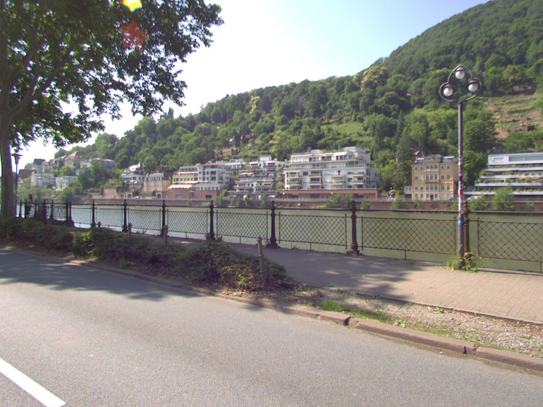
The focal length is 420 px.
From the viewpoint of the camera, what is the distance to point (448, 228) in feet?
29.6

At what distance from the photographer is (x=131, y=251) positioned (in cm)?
912

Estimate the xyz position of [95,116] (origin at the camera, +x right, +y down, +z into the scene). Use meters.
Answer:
(-10.73, -5.15, 24.77)

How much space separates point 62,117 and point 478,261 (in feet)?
95.4

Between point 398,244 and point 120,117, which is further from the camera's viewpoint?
point 120,117

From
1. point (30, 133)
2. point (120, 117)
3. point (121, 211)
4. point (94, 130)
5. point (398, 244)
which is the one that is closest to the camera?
point (398, 244)

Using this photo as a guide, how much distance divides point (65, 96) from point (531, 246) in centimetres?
2798

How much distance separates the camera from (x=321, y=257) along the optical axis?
33.6 ft

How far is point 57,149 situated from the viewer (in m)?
31.7

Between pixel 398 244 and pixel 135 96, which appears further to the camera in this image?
pixel 135 96

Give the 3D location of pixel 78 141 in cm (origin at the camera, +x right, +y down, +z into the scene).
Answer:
(-1486, -462, 3118)

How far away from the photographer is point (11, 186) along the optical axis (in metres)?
19.0

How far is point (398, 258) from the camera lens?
32.5 ft

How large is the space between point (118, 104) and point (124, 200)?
33.2 ft

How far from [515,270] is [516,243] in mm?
489

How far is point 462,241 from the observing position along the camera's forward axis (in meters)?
8.36

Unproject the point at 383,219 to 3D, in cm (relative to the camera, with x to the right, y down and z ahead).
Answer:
(259, 34, 996)

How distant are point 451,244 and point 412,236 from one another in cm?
83

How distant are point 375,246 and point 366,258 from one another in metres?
0.49

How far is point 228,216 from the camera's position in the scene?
42.4 feet

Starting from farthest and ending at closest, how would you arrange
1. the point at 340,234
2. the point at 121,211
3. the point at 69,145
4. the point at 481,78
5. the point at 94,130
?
the point at 69,145 → the point at 94,130 → the point at 121,211 → the point at 340,234 → the point at 481,78

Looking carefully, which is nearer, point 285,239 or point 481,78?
point 481,78

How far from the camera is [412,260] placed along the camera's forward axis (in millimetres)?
9548
